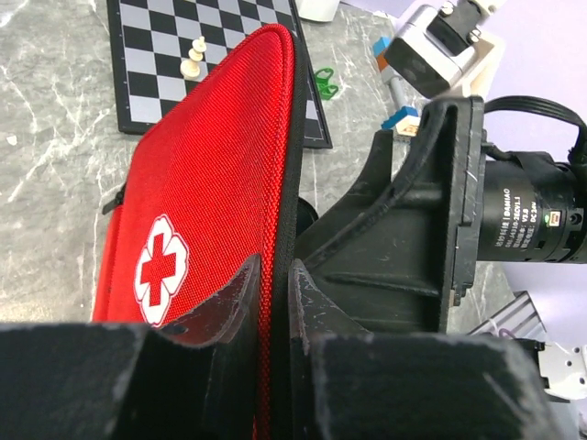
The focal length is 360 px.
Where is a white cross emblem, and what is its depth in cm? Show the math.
Pixel: (162, 270)
Edges: (142, 315), (176, 232)
Size in the image = sqrt((176 - 142)**2 + (315 - 232)**2) = 90 px
Real size ~ 5.2 cm
Distance = focal length * real size / size in the image = 360 * 5.2 / 90 = 20.8 cm
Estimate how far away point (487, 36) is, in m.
0.179
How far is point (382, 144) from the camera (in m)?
0.251
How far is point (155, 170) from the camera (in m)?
0.236
